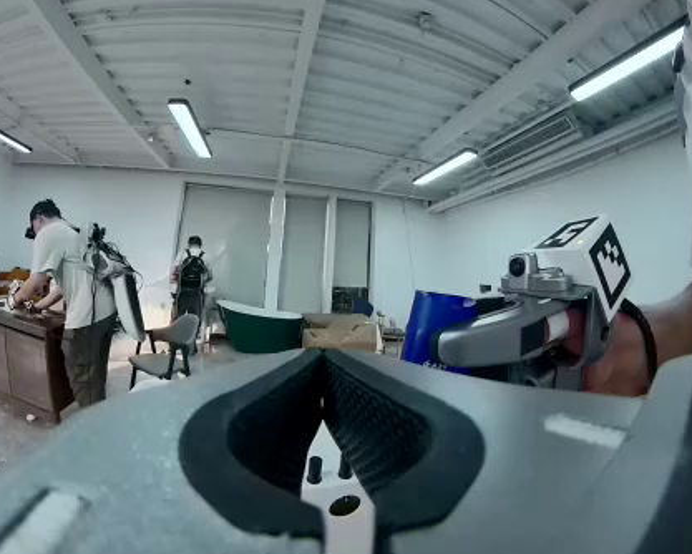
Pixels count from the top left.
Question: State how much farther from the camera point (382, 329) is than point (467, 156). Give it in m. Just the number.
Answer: 0.69

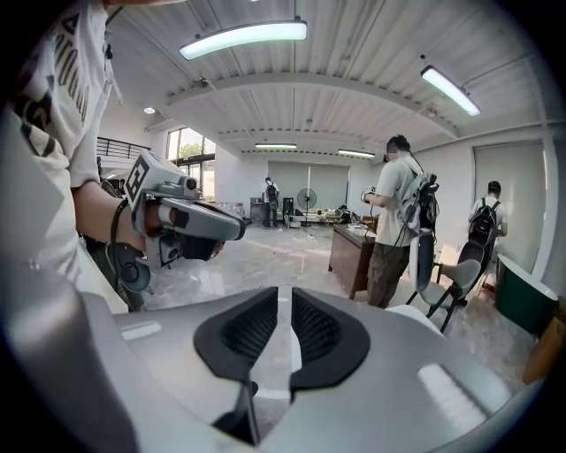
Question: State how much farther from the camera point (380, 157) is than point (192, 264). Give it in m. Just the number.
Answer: 1.90

